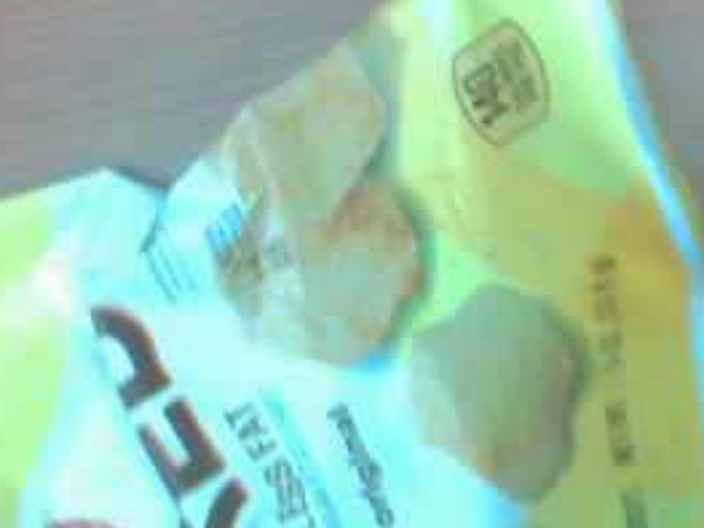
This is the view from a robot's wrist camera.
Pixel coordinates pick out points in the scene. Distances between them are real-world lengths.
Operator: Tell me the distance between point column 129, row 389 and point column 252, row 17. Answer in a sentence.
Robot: They're about 7.0 centimeters apart.
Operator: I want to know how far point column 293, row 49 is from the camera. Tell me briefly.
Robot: Maybe 29.1 centimeters.
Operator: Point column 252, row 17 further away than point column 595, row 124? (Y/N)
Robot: Y
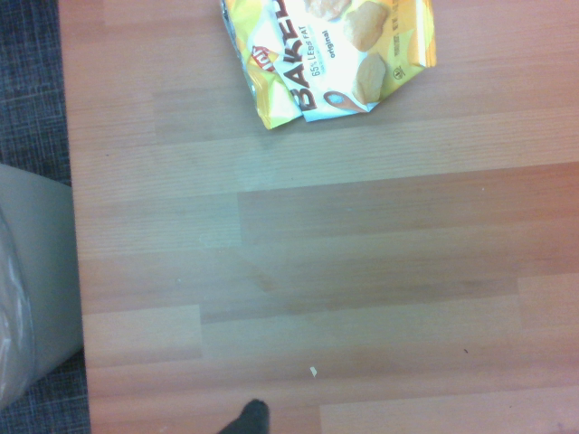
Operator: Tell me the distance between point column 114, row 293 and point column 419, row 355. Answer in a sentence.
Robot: They're about 25.0 centimeters apart.
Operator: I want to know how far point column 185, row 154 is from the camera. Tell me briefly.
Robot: Maybe 44.4 centimeters.
